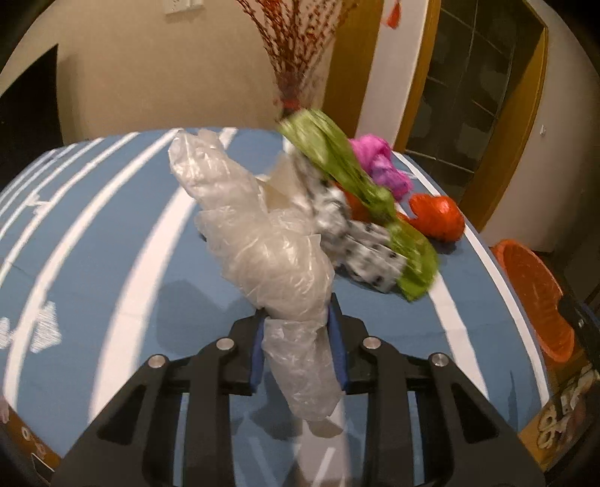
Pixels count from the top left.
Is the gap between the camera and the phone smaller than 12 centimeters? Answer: no phone visible
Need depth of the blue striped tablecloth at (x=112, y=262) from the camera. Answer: roughly 15.7 centimeters
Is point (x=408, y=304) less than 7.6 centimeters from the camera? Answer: no
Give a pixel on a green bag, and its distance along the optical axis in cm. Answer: (x=338, y=161), 17.3 centimeters
